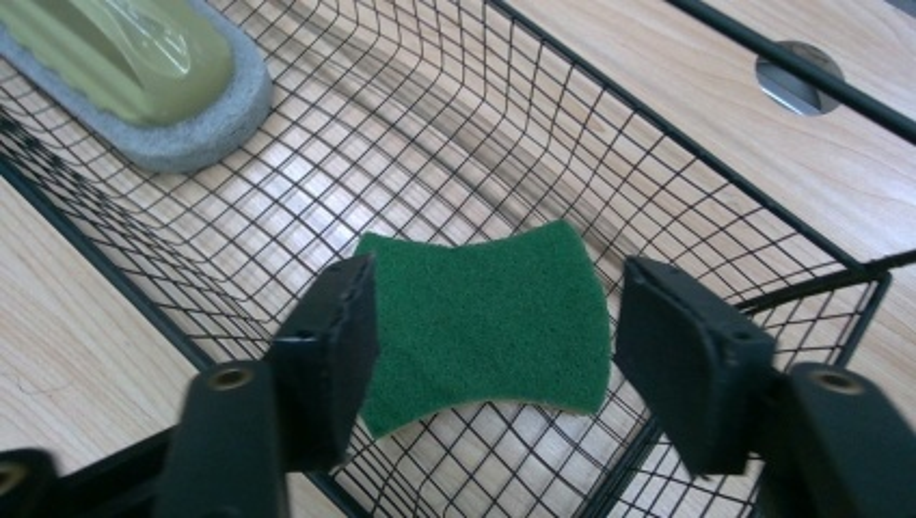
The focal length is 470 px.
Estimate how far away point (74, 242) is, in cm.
12.3
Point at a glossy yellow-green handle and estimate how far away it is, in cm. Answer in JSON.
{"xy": [139, 52], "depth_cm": 18.7}
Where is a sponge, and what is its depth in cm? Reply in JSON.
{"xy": [180, 145], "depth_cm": 20.1}
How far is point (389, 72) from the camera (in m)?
0.240
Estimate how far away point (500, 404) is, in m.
0.191
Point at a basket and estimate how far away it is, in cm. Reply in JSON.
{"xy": [450, 134], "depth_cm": 23.0}
